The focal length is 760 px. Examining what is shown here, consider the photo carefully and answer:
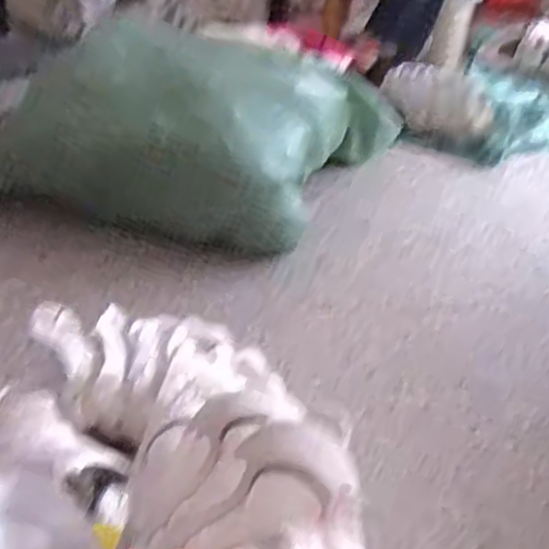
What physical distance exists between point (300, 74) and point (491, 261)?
1.800 feet

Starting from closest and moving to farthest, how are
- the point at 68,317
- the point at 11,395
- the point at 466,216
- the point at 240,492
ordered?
1. the point at 240,492
2. the point at 11,395
3. the point at 68,317
4. the point at 466,216

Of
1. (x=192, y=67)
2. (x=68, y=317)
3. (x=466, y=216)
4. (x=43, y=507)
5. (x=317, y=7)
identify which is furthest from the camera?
(x=317, y=7)

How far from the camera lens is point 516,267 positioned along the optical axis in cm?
155.6

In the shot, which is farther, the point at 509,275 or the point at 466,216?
the point at 466,216

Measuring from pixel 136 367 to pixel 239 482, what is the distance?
0.514m

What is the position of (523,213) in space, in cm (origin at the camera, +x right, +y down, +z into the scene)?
(58.8, -14.2, 178.9)

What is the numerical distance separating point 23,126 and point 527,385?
3.497ft

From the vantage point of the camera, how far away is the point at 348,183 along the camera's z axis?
1.762m

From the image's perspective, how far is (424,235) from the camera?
165.9cm

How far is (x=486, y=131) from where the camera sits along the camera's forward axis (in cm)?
188.7

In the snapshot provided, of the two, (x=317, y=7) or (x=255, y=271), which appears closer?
(x=255, y=271)

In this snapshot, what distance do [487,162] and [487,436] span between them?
869 millimetres

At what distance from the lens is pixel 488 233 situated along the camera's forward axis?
169.6 centimetres

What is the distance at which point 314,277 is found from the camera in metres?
1.531

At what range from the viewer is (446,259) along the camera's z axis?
1582 millimetres

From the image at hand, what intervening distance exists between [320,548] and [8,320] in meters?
1.053

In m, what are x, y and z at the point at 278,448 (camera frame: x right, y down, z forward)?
(0.003, 0.115, 0.493)

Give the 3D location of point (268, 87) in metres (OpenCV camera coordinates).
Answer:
(-0.010, -0.346, 1.437)

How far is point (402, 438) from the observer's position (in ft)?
4.012

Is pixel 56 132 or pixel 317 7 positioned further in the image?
pixel 317 7

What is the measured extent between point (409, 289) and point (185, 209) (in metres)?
0.472

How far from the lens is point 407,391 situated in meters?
1.316
